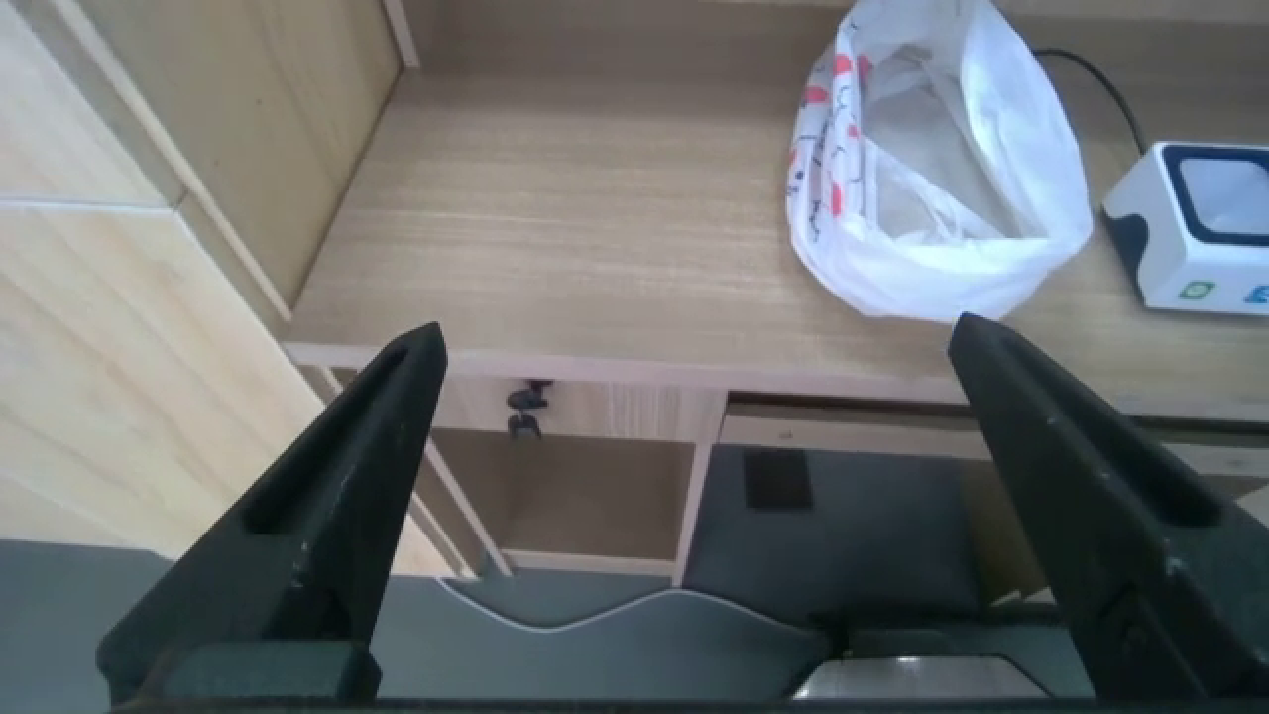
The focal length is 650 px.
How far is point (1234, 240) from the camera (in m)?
0.437
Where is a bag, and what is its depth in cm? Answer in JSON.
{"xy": [932, 169], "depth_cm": 53.9}
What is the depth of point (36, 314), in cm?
45.9
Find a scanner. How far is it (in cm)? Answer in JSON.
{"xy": [1200, 201], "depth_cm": 45.4}
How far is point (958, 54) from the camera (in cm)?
53.6
